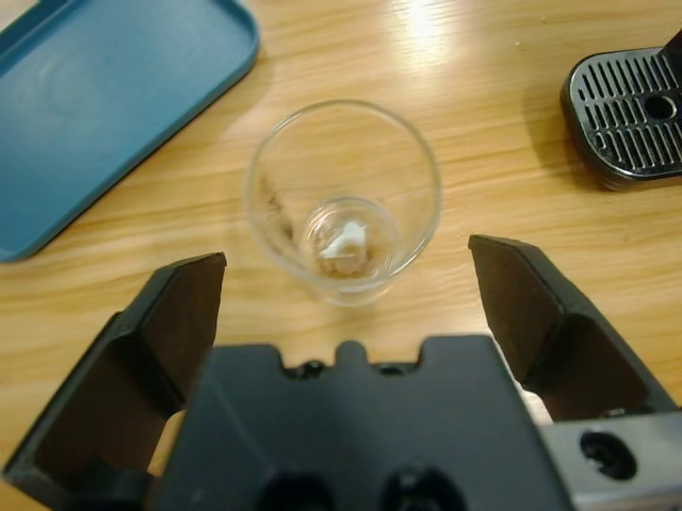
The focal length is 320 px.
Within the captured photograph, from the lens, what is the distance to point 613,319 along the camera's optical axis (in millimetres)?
182

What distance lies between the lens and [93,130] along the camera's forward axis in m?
0.215

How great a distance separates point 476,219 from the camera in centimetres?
19.6

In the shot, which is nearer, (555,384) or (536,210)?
(555,384)

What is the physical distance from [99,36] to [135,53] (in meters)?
0.038

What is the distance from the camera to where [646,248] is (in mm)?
189

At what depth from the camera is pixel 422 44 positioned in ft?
0.724

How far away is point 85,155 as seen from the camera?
212mm

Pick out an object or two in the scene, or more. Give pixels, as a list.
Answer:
- small clear glass tumbler [343, 201]

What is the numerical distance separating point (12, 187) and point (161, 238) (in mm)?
119

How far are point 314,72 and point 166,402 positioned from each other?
0.223 m

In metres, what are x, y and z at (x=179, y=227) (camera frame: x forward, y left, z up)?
(0.202, 0.108, 0.031)

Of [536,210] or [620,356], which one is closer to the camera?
[620,356]

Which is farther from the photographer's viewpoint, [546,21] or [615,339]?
[546,21]

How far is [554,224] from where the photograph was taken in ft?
0.636

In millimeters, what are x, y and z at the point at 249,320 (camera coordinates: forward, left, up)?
(190, 59, -27)

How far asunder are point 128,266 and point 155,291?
0.146 metres

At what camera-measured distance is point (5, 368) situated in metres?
0.190
